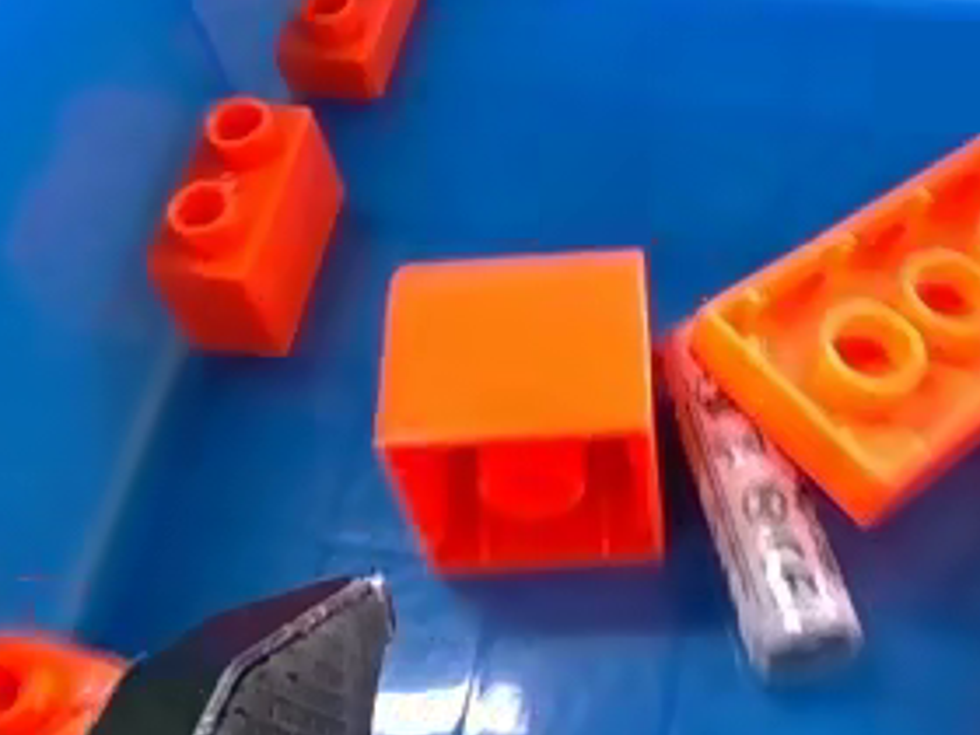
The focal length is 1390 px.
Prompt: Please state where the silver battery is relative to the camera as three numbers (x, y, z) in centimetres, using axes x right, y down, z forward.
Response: (1.9, 0.8, 17.0)

